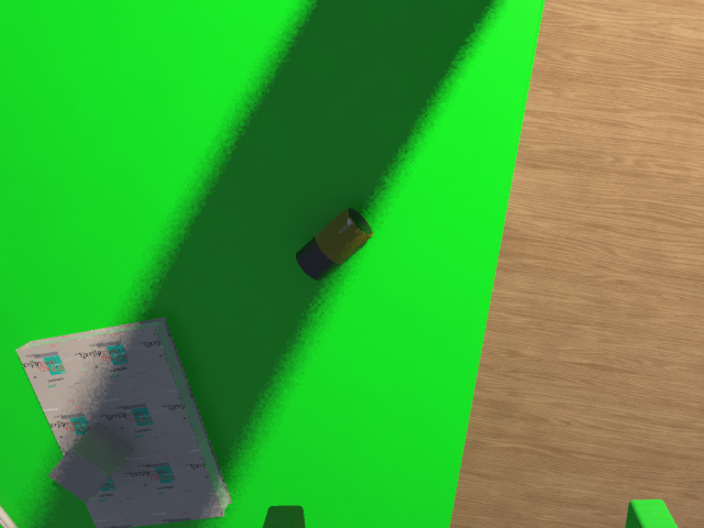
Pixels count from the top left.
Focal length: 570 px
State the distance between the gripper fingertips and the cube near (90, 462). Tell me briefly.
The cube near (90, 462) lies roughly 38.1 centimetres from the fingertips.
What's the depth of the battery near (333, 244) in this frame? Answer in a sentence.
In this image, the depth of the battery near (333, 244) is roughly 38.0 centimetres.
What's the straight-line gap from fingertip to the spot at (296, 235)? Answer in a sentence.
The gap between the jaw tips and the spot at (296, 235) is about 29.0 centimetres.
How far must the jaws travel forward to reach the level of the spot at (393, 440)? Answer in a sentence.
The forward distance from the fingertips along the tool axis to the spot at (393, 440) is 25.6 centimetres.
Tell me if the battery near (333, 244) is further right than the fingers. Write 1 for yes and 0 for no.
0
